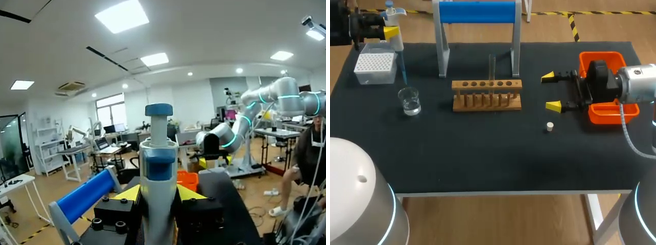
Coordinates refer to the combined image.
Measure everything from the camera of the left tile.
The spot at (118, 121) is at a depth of 5.8 metres.
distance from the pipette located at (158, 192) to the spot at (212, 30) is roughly 2.8 metres
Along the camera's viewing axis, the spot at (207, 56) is 3.4 metres out.
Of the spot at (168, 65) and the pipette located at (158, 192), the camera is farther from the spot at (168, 65).
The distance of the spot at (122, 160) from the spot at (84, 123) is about 4.0 metres.
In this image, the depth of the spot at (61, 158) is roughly 3.5 metres.
